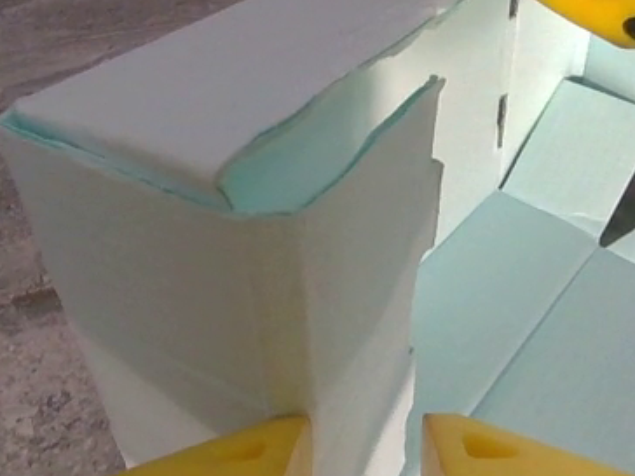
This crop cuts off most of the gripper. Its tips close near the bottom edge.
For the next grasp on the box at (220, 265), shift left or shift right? For alignment with the box at (220, 265), the direction of travel is left.
